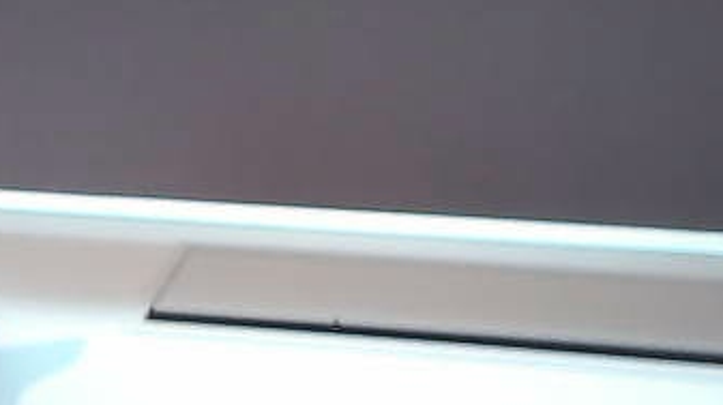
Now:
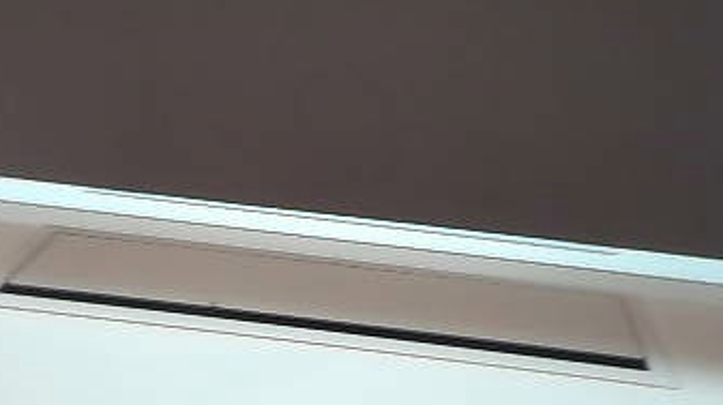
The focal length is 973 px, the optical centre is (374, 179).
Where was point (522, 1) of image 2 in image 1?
[612, 6]
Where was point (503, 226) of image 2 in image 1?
[605, 218]
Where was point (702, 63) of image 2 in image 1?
out of view
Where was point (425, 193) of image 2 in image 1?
[527, 192]
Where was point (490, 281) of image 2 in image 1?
[594, 275]
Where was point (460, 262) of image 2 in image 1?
[564, 255]
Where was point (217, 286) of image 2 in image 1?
[338, 299]
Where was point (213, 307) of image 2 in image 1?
[334, 323]
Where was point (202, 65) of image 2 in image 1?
[307, 88]
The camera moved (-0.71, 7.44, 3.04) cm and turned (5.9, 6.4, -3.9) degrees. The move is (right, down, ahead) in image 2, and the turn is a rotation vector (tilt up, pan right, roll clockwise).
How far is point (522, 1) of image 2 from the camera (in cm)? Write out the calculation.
Match in image 1: (612, 6)
Lens distortion: small
Without the rotation = (612, 6) rotated by (-5.9, -6.4, 3.9) degrees = (505, 123)
Parallax in y = 123 - 1 = 122 px
Pixels from centre = 123 - 179 = -56 px
Depth = (focal length * move down - pixels from centre * move ahead) / parallax = (973 * 7.44 - (-56) * 3.04) / 122 = (7239.12 - (-170.24)) / 122 = 7409.36 / 122 = 60.7 cm
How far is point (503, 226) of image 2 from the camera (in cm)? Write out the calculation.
Match in image 1: (605, 218)
Lens distortion: small
Without the rotation = (605, 218) rotated by (-5.9, -6.4, 3.9) degrees = (488, 329)
Parallax in y = 329 - 226 = 103 px
Pixels from centre = 329 - 179 = 150 px
Depth = (focal length * move down - pixels from centre * move ahead) / parallax = (973 * 7.44 - 150 * 3.04) / 103 = (7239.12 - 456) / 103 = 6783.12 / 103 = 65.9 cm
